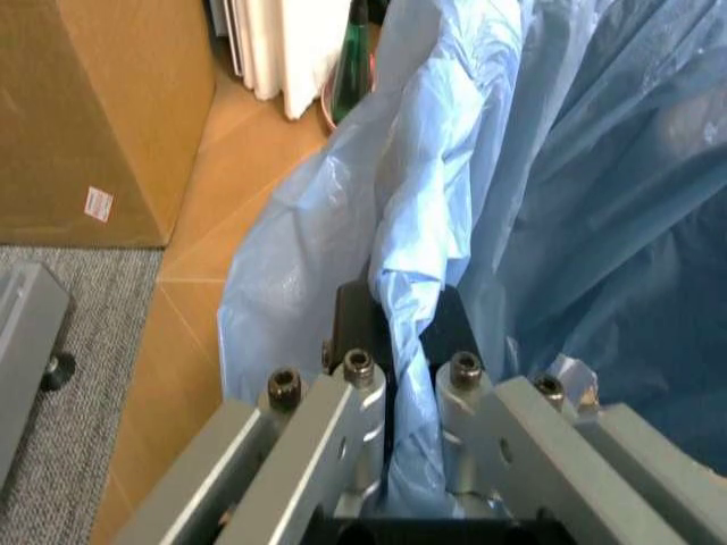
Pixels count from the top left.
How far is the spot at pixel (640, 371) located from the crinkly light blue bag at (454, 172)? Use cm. ~17.3 cm
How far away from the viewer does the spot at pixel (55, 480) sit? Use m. ~0.413 m
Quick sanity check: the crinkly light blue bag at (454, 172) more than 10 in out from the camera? No
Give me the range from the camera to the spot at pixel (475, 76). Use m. ~0.127 m
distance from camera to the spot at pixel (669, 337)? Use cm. ~20.1 cm
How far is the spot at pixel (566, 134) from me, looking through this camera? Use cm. ~17.9 cm
